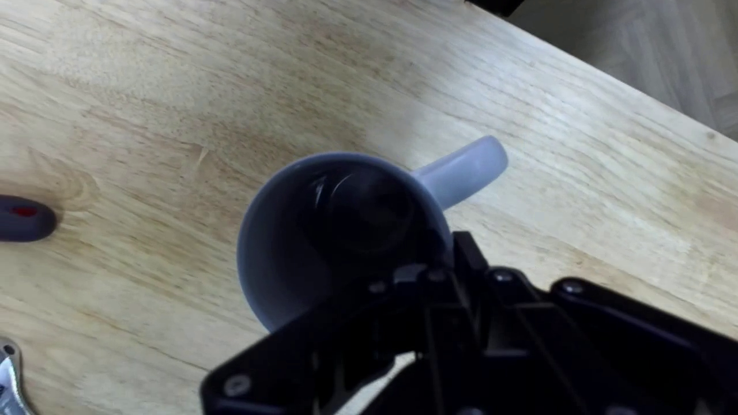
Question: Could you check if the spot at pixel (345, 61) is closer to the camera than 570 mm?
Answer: yes

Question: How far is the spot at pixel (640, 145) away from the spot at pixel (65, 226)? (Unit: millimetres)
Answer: 442 mm

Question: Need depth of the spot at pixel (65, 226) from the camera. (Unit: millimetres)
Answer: 299 mm

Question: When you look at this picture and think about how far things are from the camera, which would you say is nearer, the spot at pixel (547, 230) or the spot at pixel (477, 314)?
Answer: the spot at pixel (477, 314)

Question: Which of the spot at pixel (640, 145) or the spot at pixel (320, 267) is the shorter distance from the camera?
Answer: the spot at pixel (320, 267)

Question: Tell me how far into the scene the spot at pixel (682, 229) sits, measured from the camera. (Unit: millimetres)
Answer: 349 mm

